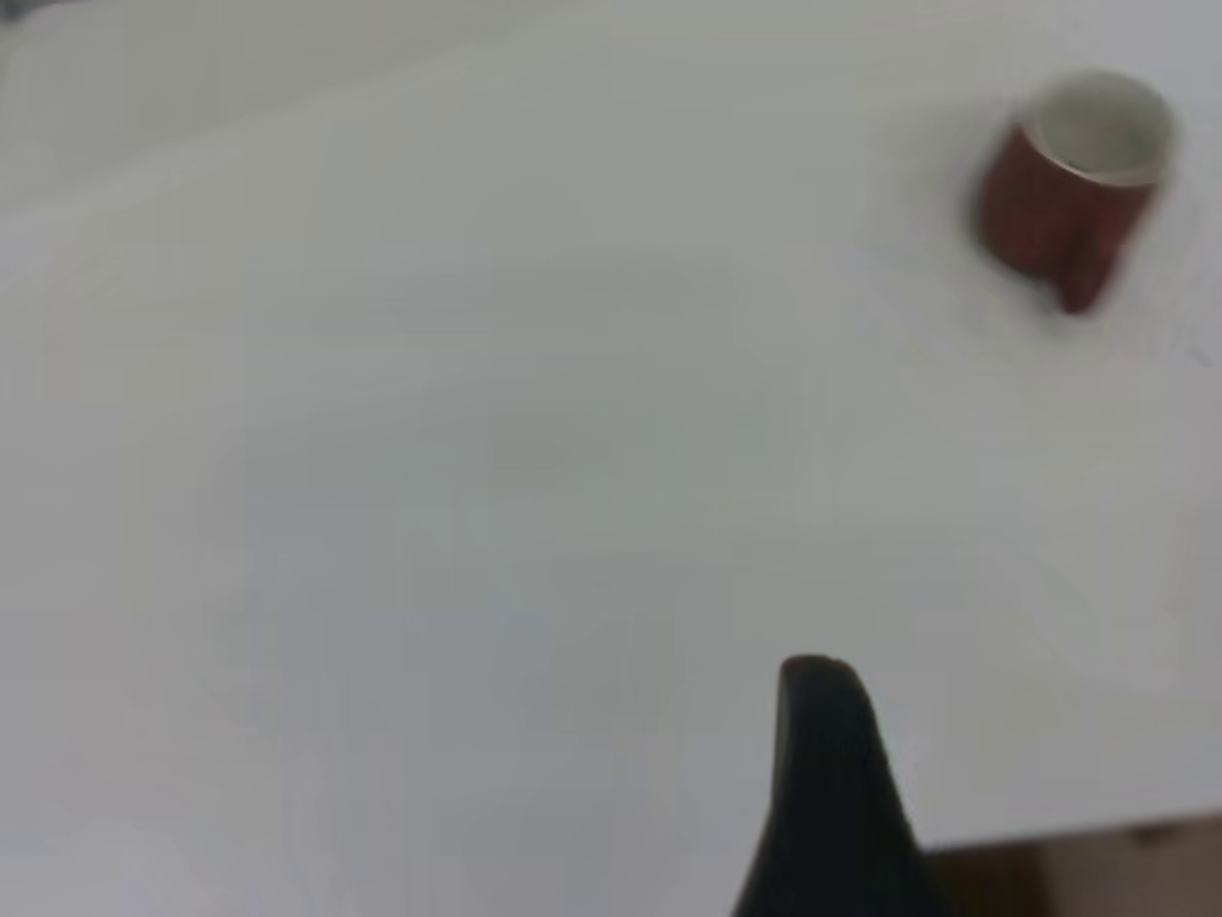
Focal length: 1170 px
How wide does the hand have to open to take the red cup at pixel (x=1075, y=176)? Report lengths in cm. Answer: 7.3 centimetres
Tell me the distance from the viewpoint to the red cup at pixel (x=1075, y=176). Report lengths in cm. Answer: 54.5 centimetres
